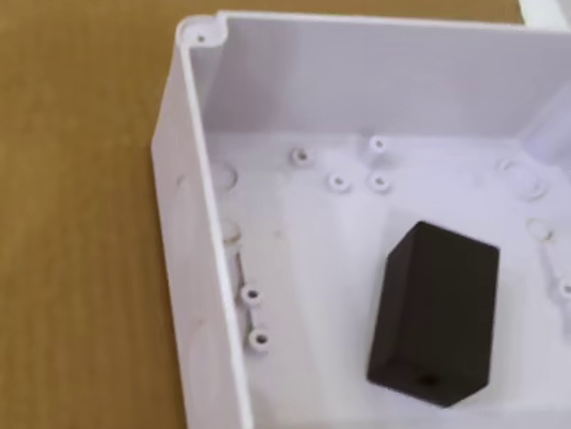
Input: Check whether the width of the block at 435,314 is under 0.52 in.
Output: No
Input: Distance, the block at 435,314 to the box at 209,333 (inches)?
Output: 2.0 in
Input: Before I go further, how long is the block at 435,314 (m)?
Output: 0.037 m
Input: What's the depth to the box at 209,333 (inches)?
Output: 9.3 in
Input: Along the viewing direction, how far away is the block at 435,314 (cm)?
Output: 25.2 cm
